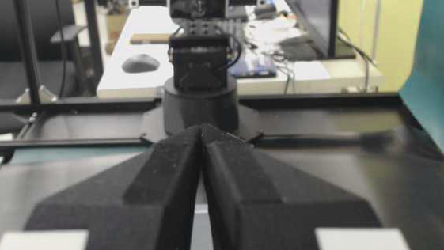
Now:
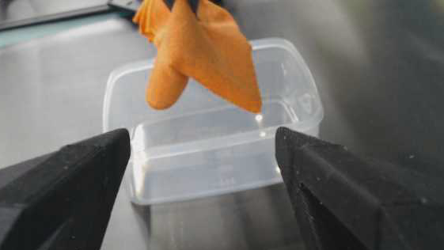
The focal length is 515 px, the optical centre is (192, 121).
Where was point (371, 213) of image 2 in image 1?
on the gripper
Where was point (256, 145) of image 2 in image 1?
out of view
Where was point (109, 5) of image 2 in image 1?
[141, 139]
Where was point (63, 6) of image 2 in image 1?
[97, 132]
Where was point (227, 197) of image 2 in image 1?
out of view
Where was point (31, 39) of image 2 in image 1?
[61, 160]
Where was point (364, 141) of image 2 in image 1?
out of view
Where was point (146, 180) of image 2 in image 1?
out of view
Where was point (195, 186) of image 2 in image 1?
out of view
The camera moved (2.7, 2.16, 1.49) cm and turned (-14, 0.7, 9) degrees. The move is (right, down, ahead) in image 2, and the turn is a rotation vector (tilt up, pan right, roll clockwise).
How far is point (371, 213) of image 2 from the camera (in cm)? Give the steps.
Match in image 1: it moves with the camera, so can't triangulate
Depth by eye ≈ 8.6 cm
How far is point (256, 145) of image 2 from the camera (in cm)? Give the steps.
Match in image 1: out of view, so can't triangulate
Depth by eye ≈ 46.6 cm
